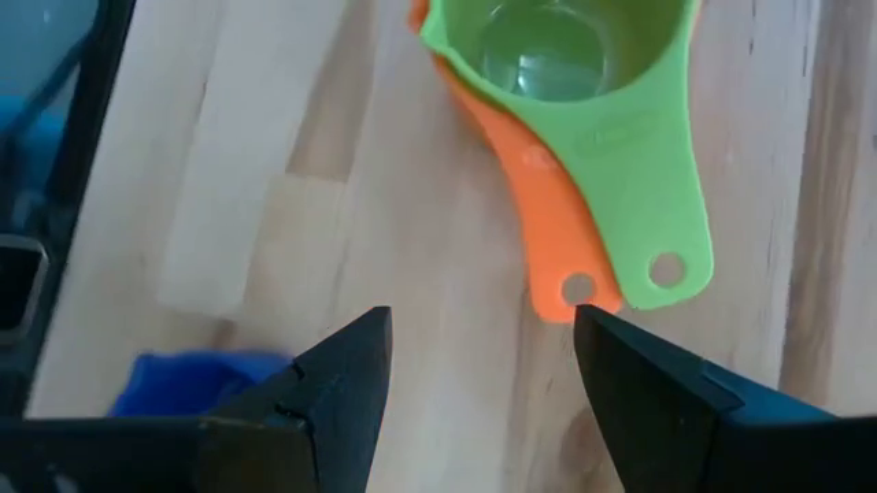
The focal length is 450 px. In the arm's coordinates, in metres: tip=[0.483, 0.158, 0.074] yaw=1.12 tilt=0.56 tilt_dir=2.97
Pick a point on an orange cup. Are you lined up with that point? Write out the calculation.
Orange cup: at (540, 218)
Where the gripper would land: (503, 325)
Error right in the picture ≈ 0.014 m
Error up in the picture ≈ 0.031 m
Picture right, in the arm's axes = (cos(yaw), sin(yaw)) = (cos(1.12), sin(1.12)) = (0.436, 0.900)
Picture up, in the arm's axes = (-sin(yaw), cos(yaw)) = (-0.900, 0.436)
Move = error right × picture right + error up × picture up = 0.014 × (0.436, 0.900) + 0.031 × (-0.900, 0.436) = (-0.022, 0.026) m
Target = tip + move = (0.483, 0.158) + (-0.022, 0.026) = (0.461, 0.184) m
Distance to move = √((-0.022)² + 0.026²) = 0.034 m
Lined up (within 0.02 m)? 0.034 ≥ 0.02, so no
